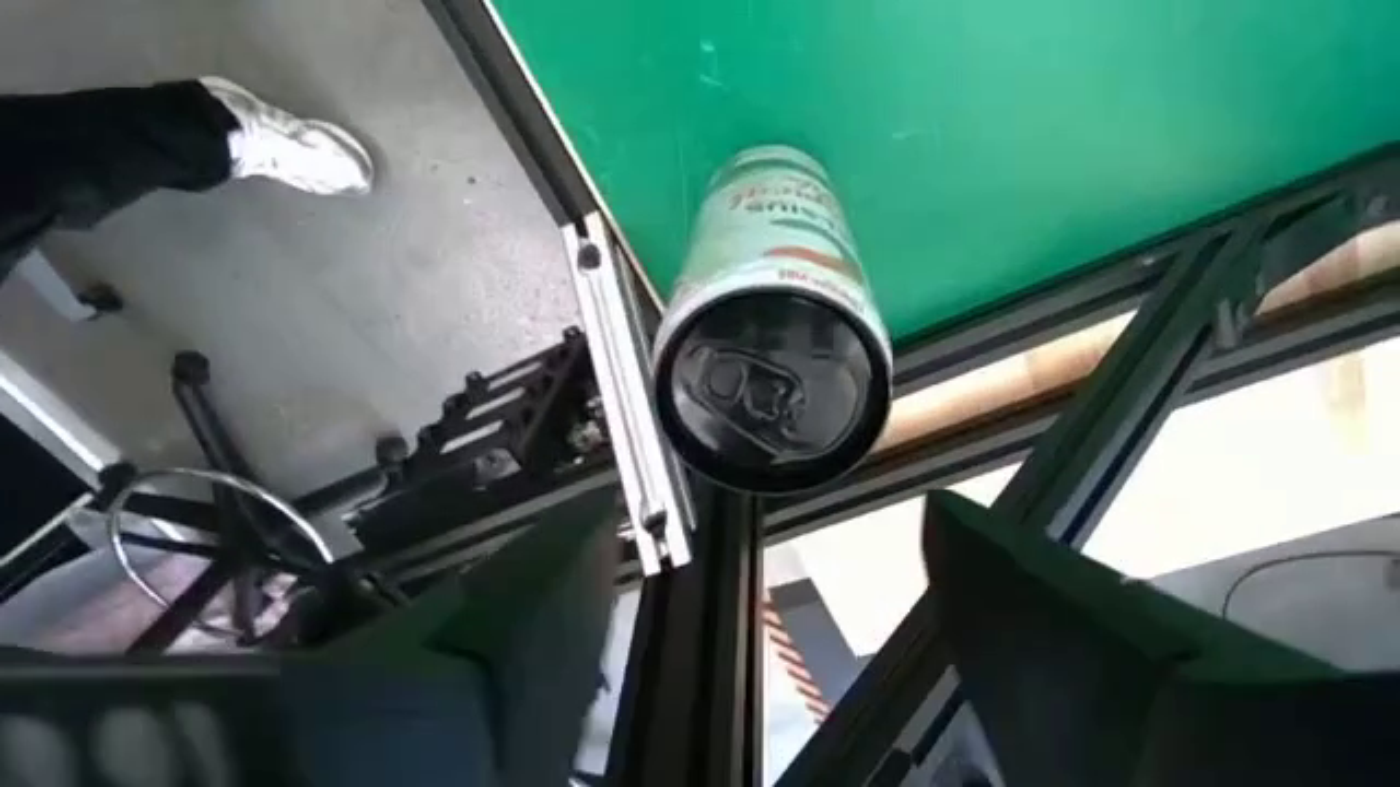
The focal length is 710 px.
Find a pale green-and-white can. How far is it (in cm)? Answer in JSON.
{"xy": [771, 372], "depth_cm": 14.4}
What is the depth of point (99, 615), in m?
1.547
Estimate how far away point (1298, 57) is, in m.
0.242
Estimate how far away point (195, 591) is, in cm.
147.9
